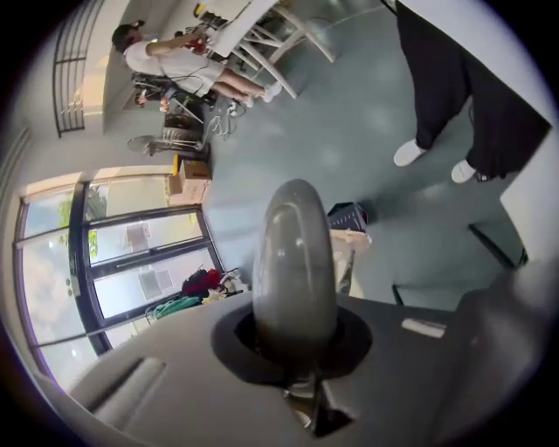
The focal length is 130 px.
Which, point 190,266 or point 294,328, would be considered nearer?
point 294,328

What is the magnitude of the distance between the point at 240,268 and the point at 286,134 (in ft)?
5.595

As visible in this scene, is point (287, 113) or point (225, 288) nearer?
point (287, 113)

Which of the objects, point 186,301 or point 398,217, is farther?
point 186,301

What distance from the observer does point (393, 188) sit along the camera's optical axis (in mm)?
601

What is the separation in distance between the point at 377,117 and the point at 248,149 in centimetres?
118.5

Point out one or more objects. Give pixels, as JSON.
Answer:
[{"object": "trash can", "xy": [349, 215]}]

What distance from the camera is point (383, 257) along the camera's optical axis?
2.270 ft

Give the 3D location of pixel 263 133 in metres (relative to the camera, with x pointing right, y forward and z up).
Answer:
(-0.162, 1.116, 0.873)

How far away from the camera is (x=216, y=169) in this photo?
5.792ft

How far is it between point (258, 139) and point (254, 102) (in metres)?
0.484

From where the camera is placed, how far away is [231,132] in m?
1.433

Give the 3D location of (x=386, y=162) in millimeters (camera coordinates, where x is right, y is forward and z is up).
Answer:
(614, 597, 351)

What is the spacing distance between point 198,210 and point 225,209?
3.031 feet

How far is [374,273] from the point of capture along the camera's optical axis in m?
0.735

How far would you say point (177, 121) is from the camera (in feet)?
5.573

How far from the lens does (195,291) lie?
55.09 inches

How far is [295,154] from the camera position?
955 mm
